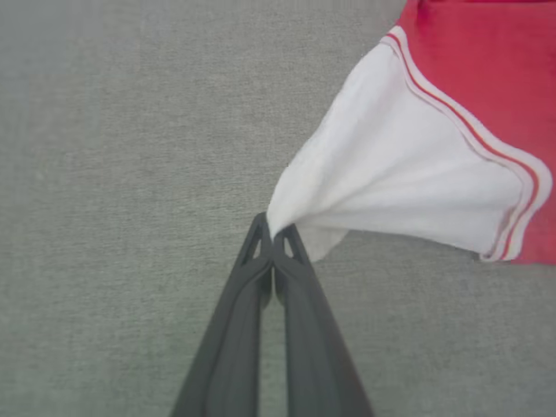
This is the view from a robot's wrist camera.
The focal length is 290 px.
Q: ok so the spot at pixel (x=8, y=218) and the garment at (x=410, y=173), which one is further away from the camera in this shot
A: The spot at pixel (x=8, y=218).
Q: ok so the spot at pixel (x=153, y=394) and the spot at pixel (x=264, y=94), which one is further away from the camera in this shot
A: The spot at pixel (x=264, y=94).
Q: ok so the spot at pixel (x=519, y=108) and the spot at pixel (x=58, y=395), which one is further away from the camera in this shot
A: The spot at pixel (x=519, y=108).
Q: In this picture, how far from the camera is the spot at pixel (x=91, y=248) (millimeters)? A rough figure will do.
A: 156 mm or so.
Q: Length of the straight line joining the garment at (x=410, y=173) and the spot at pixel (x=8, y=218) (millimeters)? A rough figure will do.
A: Around 231 mm, point to point.
